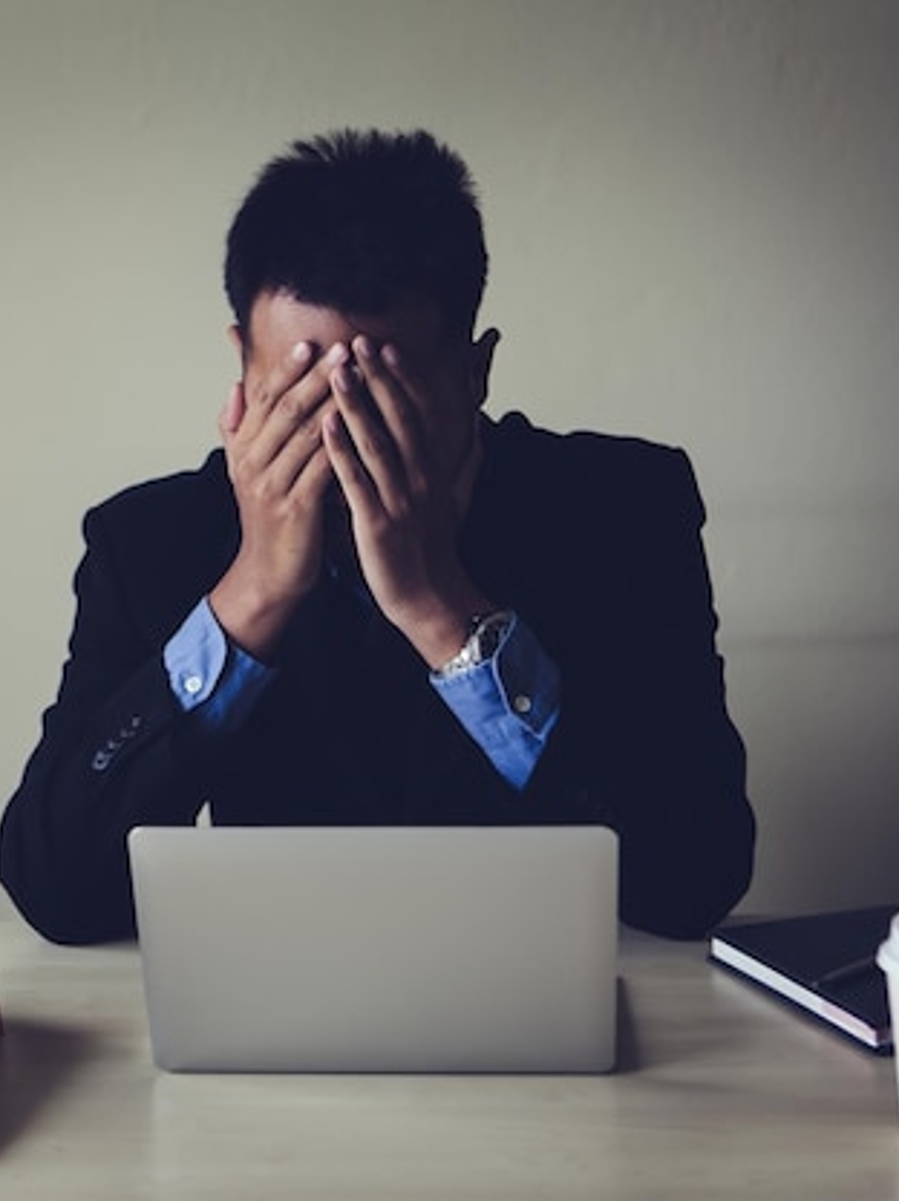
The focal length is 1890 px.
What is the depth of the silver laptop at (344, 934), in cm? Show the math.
Opposite edges: (138, 946), (618, 946)
True size ≈ 31.5 cm
Apparent size = 618 - 138 = 480 px
Distance = focal length × true size / apparent size = 1890 × 31.5 / 480 = 124.0 cm
